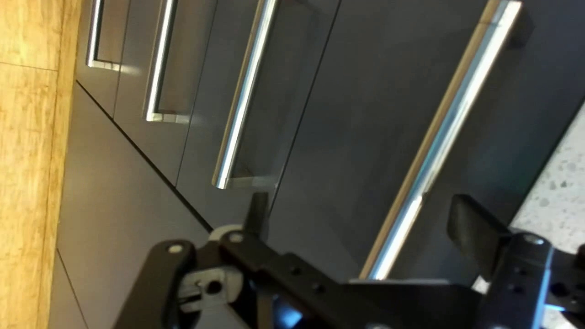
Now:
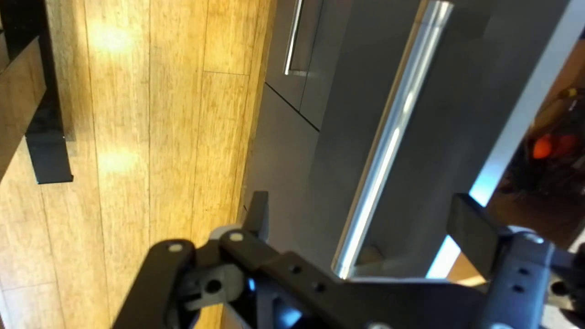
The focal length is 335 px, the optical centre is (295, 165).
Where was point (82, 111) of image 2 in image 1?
out of view
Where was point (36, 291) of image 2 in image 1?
out of view
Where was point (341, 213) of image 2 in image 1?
hidden
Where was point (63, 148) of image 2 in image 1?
out of view
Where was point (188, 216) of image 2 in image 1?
out of view
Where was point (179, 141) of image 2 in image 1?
out of view
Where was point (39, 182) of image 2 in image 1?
out of view
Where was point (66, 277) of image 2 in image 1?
out of view
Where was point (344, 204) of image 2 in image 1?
hidden
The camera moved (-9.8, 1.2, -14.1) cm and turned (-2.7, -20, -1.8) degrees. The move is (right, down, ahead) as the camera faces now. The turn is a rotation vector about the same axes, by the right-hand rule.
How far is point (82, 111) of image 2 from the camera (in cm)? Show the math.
In image 1: out of view, so can't triangulate
Estimated depth ≈ 87.4 cm
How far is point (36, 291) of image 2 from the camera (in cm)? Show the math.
In image 1: out of view, so can't triangulate
Estimated depth ≈ 107.4 cm
